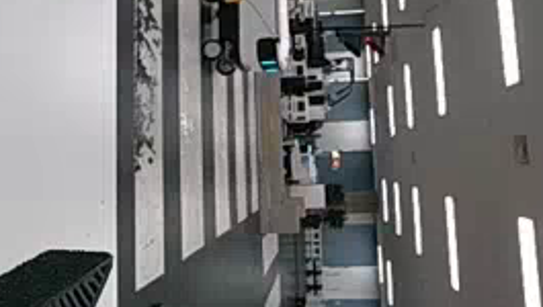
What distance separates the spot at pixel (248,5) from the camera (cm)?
364.8 centimetres
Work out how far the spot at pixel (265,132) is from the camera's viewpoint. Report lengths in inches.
276.5 inches
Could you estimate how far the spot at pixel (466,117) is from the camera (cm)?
525.6 centimetres
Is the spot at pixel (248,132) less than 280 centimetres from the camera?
No
